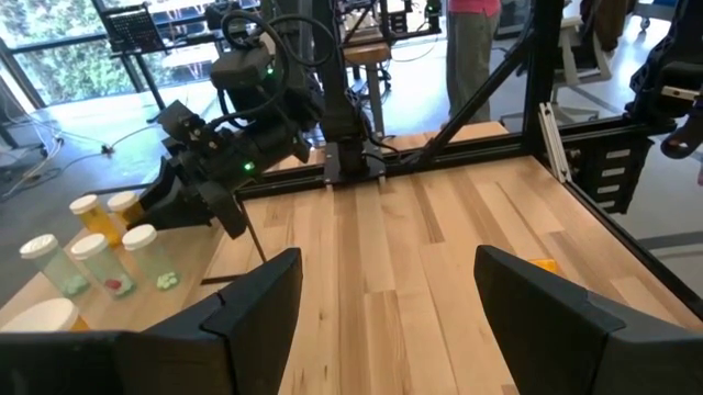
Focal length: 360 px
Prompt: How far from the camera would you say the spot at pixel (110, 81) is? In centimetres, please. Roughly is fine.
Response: ~385 centimetres

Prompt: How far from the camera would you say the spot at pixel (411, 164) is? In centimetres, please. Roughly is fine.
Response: ~73 centimetres

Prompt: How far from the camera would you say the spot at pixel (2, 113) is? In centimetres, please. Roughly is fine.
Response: ~329 centimetres

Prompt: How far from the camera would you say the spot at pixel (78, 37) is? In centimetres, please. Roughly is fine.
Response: ~362 centimetres

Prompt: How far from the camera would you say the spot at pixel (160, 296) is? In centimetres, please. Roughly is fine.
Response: ~33 centimetres

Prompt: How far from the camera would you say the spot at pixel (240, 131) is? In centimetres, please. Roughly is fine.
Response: ~39 centimetres

